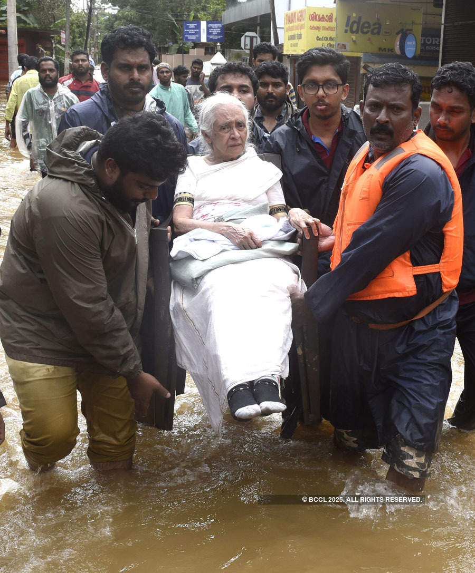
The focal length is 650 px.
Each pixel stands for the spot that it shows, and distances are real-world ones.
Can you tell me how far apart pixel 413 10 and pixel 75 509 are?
14.0m

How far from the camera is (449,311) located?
119 inches

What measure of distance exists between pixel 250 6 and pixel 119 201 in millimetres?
29619

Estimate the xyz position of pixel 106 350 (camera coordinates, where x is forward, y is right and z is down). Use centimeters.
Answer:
(293, -59, 29)

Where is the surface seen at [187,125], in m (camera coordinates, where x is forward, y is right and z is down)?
(10.50, -0.82, -2.61)

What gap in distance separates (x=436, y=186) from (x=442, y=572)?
5.27 ft

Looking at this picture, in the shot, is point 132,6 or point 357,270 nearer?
point 357,270

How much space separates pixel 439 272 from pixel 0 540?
7.61ft

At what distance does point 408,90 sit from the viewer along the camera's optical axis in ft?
9.37

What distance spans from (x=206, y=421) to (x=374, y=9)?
12787 millimetres

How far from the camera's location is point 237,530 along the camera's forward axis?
3.01m

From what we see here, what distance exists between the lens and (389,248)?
277 cm

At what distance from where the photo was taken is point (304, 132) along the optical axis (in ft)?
12.3

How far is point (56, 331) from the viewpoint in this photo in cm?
299

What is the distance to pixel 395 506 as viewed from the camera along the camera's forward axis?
10.1 feet

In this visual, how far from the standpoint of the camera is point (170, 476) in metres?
3.59

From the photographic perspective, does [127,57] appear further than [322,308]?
Yes

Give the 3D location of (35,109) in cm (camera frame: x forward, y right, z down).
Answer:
(977, -305, -267)

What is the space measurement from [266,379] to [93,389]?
3.37ft

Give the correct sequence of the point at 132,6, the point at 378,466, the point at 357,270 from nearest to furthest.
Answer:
the point at 357,270
the point at 378,466
the point at 132,6

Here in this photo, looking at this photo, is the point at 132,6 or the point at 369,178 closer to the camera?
the point at 369,178

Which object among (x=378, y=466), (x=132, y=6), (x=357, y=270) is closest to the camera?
(x=357, y=270)

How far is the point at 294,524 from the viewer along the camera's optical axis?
3.05 m
